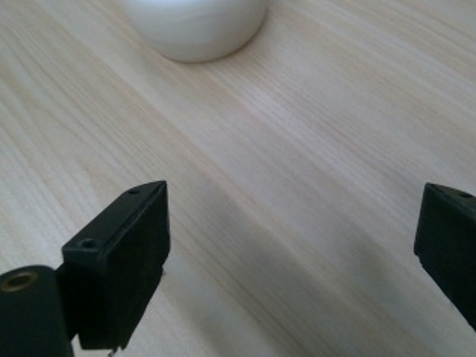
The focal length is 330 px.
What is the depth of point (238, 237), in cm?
12.9
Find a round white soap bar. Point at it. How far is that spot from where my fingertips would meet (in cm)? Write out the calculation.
Where the fingertips would meet: at (286, 193), depth ≈ 11.2 cm
Round white soap bar: at (197, 26), depth ≈ 13.3 cm
Ahead = object depth - fingertip depth = 13.3 - 11.2 = 2.1 cm
Right of the fingertips ≈ -3.4 cm
Down from the fingertips ≈ -6.6 cm
Total distance = √(ahead² + right² + down²) = √(2.1² + (-3.4)² + (-6.6)²) = 7.7 cm
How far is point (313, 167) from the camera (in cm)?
13.7
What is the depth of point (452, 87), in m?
0.145
